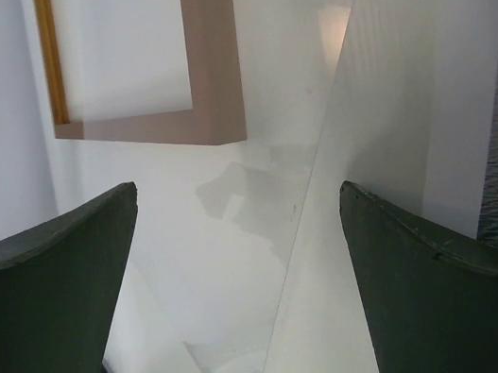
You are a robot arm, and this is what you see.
For alignment with the brown backing board at <214, 122>, would you move the gripper left or right? Answer in a sentence.
The lateral correction needed for the brown backing board at <214, 122> is to the left.

Would moving the gripper 20 millimeters in its pointing direction leave it still before the brown backing board at <214, 122>? (yes/no)
Yes

